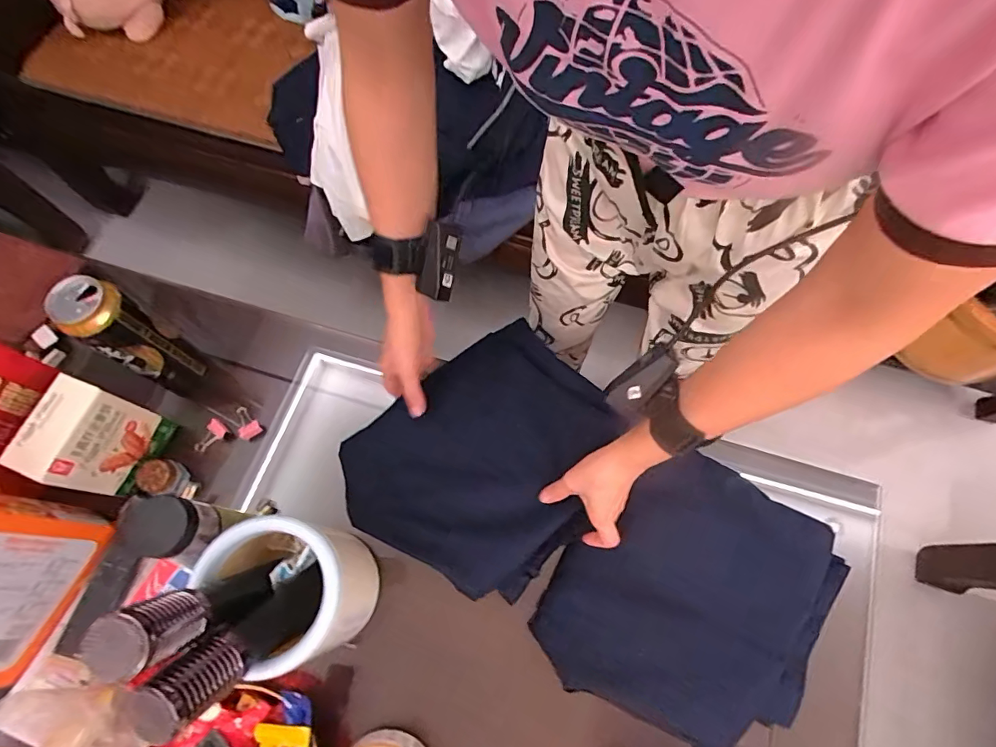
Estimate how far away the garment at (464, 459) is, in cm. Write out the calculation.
Edges: (537, 336), (355, 529)
Actual size ≈ 29.9 cm
Size in pixels = √((537 − 355)² + (529 − 336)²) = 265 px
Focal length ≈ 470 px
Depth = focal length × actual size / size in pixels = 470 × 29.9 / 265 = 53.0 cm
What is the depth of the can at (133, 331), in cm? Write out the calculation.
Edges: (49, 289), (208, 373)
Actual size ≈ 19.8 cm
Size in pixels = √((208 − 49)² + (373 − 289)²) = 180 px
Depth = focal length × actual size / size in pixels = 470 × 19.8 / 180 = 51.7 cm
